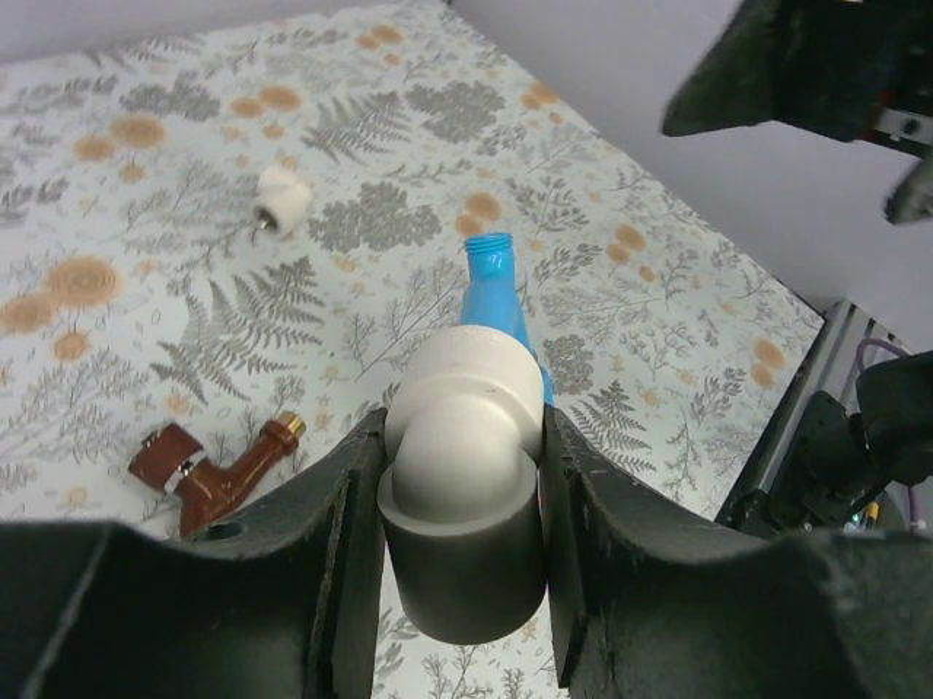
Which direction, right or left, gets the blue faucet seen at <499, 299> over to the loose white fitting seen at <283, 201>? -> left
The blue faucet seen at <499, 299> is the target. Does the loose white fitting seen at <283, 201> need to go farther from the camera or closer to it to reach it? Answer with one word. -> closer
Does the loose white fitting seen at <283, 201> exceed the width that fits between gripper fingers opened to 0.079 meters? (yes/no) -> no
